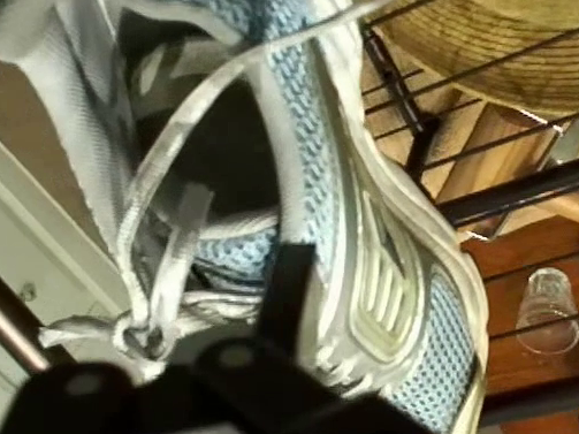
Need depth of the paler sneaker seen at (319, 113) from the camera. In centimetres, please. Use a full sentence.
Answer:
The paler sneaker seen at (319, 113) sits 22.5 cm from the camera.
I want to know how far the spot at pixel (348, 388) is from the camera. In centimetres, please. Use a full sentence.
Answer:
The distance between the lens and the spot at pixel (348, 388) is 27.9 cm.
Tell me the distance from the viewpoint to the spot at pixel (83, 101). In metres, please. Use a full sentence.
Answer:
From the viewpoint of this photo, the spot at pixel (83, 101) is 0.239 m away.
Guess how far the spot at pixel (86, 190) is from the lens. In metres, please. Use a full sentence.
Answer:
The range from the camera to the spot at pixel (86, 190) is 0.241 m.
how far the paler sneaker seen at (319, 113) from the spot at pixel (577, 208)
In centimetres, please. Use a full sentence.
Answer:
Going straight from the paler sneaker seen at (319, 113) to the spot at pixel (577, 208) covers 45.9 cm.
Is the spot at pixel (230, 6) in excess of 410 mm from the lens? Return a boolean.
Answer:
false
